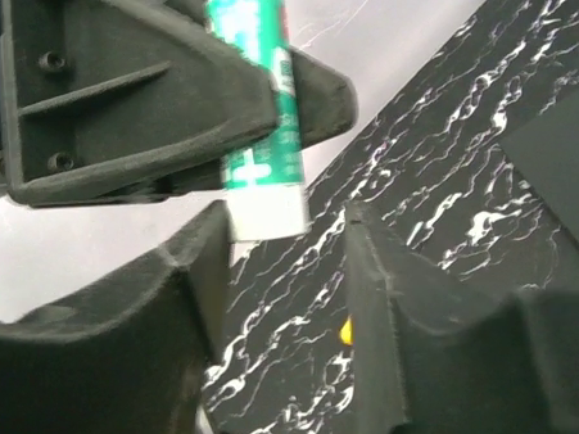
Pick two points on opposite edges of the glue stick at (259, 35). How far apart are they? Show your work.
Actual size ≈ 1.6 cm
Edge pixels: (223, 39), (287, 33)
Apparent size = √((287 − 223)² + (39 − 33)²) = 64 px
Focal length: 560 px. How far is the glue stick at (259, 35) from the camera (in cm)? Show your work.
Depth = focal length × actual size / apparent size = 560 × 1.6 / 64 = 14.0 cm
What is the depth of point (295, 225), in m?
0.130
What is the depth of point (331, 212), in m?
0.712
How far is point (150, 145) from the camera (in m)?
0.140
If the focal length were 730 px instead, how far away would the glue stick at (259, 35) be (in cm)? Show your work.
Depth = focal length × actual size / apparent size = 730 × 1.6 / 64 = 18.2 cm
